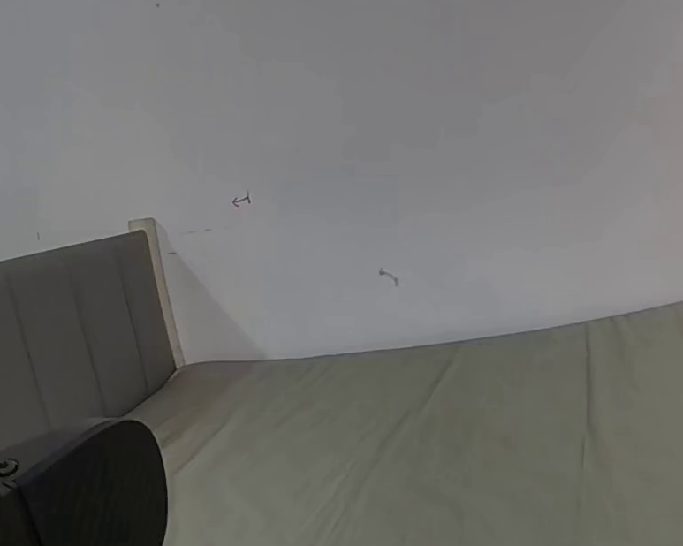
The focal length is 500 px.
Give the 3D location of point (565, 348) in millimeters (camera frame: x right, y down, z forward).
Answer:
(443, 166, 944)

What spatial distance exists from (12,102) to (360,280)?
1219mm

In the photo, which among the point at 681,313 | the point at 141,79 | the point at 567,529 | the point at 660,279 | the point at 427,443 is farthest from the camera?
the point at 141,79

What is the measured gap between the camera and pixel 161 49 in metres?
1.185

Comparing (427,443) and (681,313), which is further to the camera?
(681,313)

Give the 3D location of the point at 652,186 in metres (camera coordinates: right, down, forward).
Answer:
(0.713, -0.180, 0.988)

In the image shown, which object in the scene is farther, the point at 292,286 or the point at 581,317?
the point at 292,286

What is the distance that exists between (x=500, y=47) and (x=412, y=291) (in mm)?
604

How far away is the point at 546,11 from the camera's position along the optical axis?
95.8cm

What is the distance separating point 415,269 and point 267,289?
1.211 feet

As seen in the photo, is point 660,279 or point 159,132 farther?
point 159,132

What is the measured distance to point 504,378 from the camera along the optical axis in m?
0.882

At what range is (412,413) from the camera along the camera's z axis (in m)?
0.834

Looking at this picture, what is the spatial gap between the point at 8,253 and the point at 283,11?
1150 millimetres

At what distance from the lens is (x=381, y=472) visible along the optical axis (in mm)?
676

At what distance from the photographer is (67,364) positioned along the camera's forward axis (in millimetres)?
899

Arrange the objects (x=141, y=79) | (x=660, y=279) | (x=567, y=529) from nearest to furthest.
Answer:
(x=567, y=529) → (x=660, y=279) → (x=141, y=79)

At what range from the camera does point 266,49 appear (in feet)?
3.689

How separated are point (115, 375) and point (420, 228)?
29.85 inches

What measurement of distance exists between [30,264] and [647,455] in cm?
103.6

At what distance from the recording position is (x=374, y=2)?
1.045 metres

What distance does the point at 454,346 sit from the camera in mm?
1112

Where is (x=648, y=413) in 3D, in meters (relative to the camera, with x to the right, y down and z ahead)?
(0.433, 0.226, 0.627)
